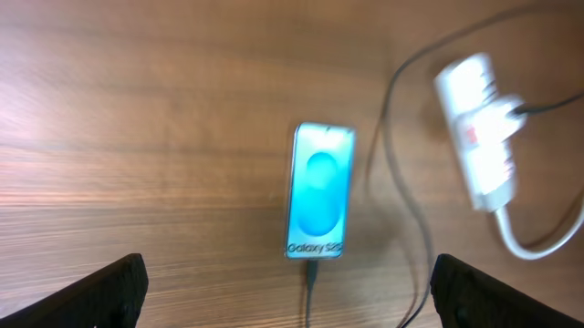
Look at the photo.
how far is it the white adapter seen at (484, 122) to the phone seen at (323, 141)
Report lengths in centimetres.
19.5 cm
